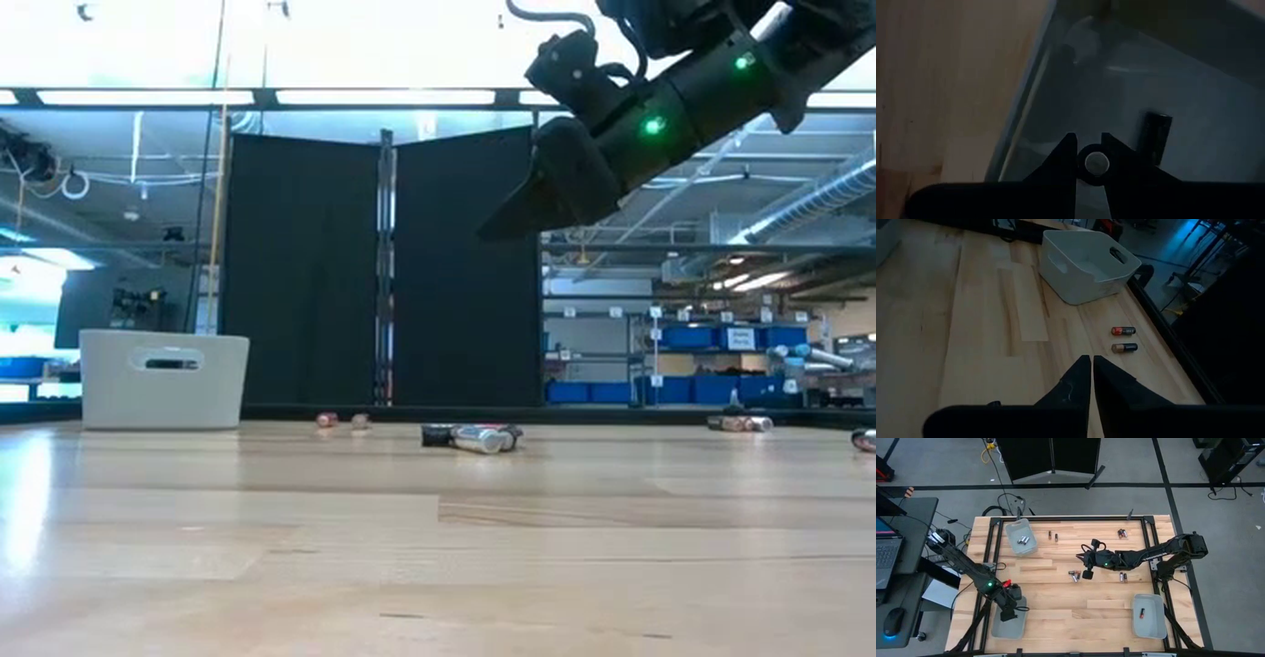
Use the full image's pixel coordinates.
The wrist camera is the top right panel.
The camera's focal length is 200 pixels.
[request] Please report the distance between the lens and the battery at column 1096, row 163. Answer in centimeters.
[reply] 7.6 cm, roughly.
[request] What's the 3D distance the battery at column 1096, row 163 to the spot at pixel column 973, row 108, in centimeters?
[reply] It comes to 8.3 cm.
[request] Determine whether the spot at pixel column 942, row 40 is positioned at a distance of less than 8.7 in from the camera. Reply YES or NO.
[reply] YES
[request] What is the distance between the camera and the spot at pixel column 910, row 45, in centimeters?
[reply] It's roughly 10.3 cm from the lens.
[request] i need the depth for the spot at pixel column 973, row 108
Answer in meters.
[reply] Estimated at 0.118 m.
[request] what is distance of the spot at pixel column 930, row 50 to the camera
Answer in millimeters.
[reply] 105 mm from the camera.
